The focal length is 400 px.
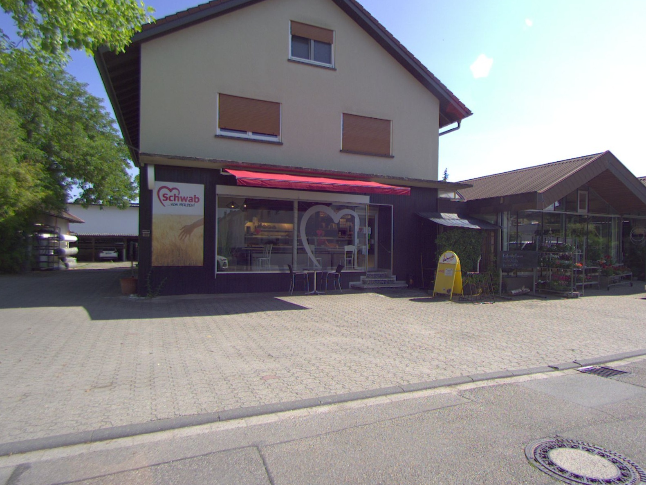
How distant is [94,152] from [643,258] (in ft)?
109

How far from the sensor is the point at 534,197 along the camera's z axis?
12.3m

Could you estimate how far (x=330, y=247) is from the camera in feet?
45.9

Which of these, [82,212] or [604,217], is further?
[82,212]

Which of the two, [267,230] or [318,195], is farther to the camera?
[267,230]

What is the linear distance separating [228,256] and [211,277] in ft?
2.77

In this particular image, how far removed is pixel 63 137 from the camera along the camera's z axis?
1094 inches

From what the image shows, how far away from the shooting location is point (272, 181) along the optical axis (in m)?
9.50

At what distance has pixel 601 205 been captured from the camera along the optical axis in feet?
52.8

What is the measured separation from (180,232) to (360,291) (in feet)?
18.3

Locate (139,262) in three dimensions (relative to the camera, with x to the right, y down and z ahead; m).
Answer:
(-5.01, 0.53, 11.19)

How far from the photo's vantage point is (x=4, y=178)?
52.5ft

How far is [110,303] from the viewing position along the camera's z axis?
10.2m

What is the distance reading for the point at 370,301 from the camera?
10998 millimetres

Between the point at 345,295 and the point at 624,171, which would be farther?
the point at 624,171

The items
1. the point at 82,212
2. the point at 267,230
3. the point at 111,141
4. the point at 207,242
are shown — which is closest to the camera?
the point at 207,242

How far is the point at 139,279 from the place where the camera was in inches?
442

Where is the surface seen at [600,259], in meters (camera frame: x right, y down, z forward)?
(10.72, 0.64, 15.23)

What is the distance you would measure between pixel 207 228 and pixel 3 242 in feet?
33.7

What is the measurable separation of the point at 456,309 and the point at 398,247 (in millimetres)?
4716

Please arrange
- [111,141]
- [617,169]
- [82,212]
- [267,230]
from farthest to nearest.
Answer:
1. [82,212]
2. [111,141]
3. [267,230]
4. [617,169]

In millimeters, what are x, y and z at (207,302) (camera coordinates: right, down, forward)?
(-2921, 1462, 10251)

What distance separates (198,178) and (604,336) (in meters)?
10.4
